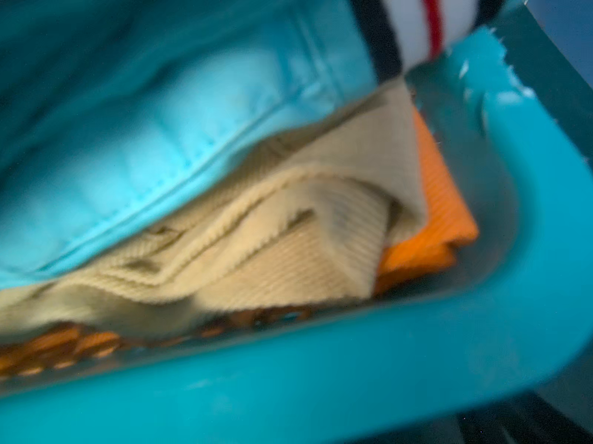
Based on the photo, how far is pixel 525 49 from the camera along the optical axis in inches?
8.71

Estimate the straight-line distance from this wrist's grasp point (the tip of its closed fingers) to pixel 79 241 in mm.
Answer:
84

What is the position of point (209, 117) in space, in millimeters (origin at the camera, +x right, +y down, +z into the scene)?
(-17, -19, 51)

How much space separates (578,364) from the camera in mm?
111

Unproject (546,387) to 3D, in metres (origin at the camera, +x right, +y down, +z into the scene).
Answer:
(0.119, 0.074, 0.109)

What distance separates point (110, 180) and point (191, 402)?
0.146 feet

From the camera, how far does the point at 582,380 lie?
0.356ft

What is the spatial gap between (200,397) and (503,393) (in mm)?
54

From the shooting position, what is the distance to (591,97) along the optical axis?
0.608 feet

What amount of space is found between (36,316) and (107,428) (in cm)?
3.7

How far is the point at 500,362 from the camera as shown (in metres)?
0.041

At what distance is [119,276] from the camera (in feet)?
0.224

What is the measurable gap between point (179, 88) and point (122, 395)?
56 mm

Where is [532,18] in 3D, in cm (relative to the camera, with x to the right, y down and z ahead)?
(25.6, -20.6, 24.2)

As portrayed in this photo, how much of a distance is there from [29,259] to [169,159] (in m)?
0.042

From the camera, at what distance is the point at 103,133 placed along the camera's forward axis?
5.4 centimetres

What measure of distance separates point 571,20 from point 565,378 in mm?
336

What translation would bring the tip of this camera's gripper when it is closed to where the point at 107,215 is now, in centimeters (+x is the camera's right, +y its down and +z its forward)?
(-5.5, -5.0, -3.6)

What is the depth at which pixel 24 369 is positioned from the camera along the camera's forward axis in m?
0.071

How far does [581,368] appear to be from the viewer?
111 millimetres
